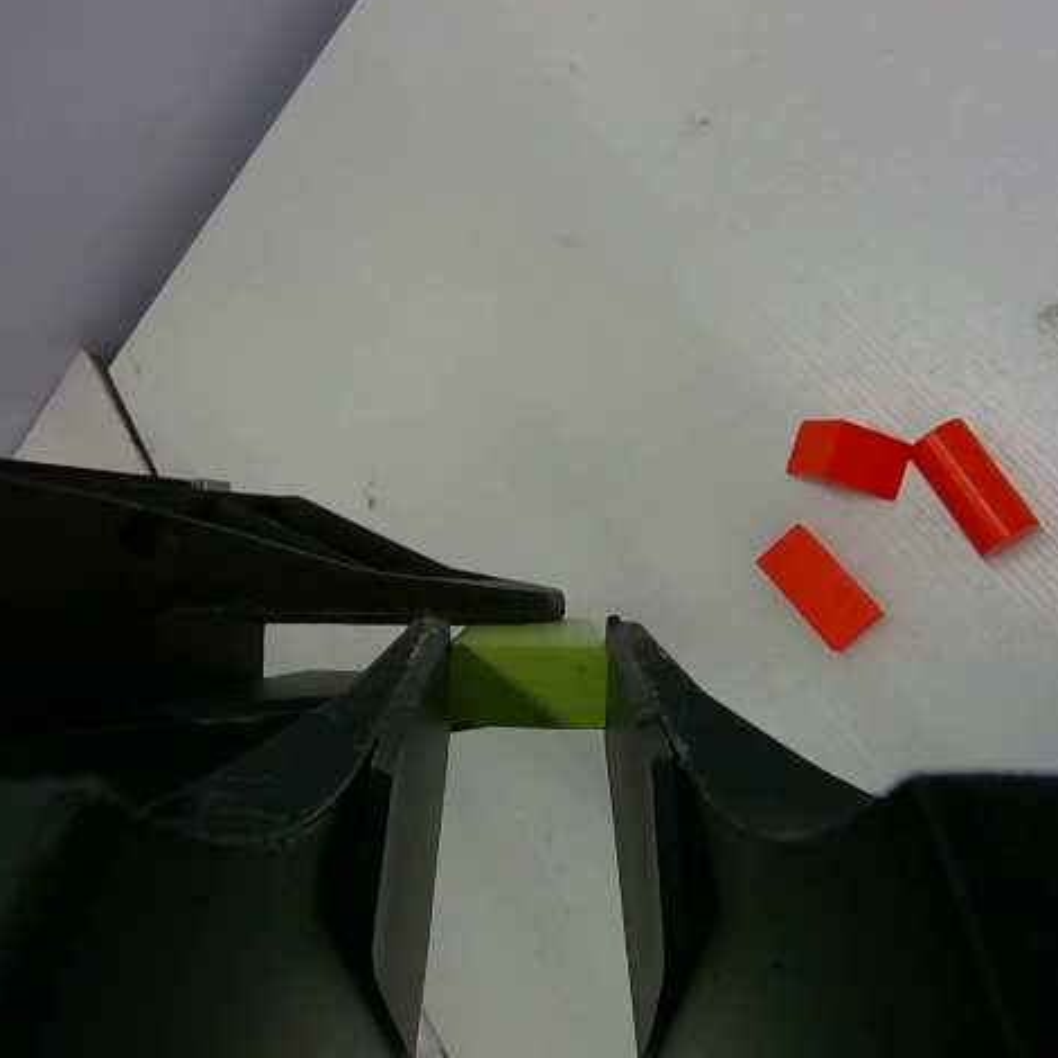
1. If the red cylinder located at (x=987, y=505) were nudged slightly to the right in the image, would the gap between it and the green block located at (x=516, y=676) in the photo shrink?
no
2. Suppose the red block located at (x=852, y=455) and the green block located at (x=516, y=676) swapped positions. From the camera's view, which side of the green block located at (x=516, y=676) would the red block located at (x=852, y=455) sit on, left or right?
left
3. If both were identical tools, which would look smaller to this wrist camera, the red cylinder located at (x=987, y=505) or the green block located at (x=516, y=676)?
the red cylinder
